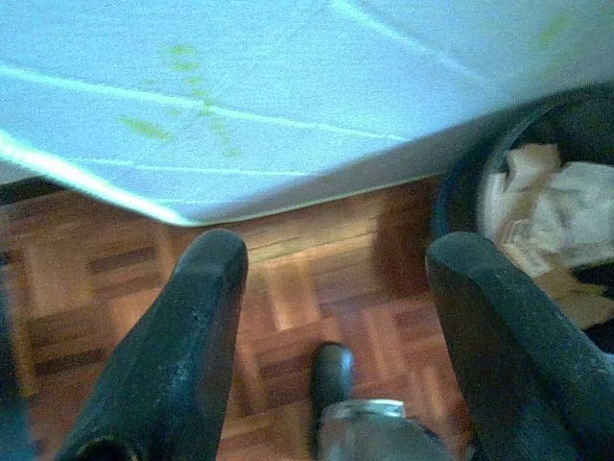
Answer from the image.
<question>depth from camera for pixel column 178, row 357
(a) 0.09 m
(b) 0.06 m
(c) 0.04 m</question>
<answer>(b) 0.06 m</answer>
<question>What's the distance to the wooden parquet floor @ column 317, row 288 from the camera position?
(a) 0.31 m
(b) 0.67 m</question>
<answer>(b) 0.67 m</answer>
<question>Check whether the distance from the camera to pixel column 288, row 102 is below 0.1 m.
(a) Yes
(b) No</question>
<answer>(b) No</answer>
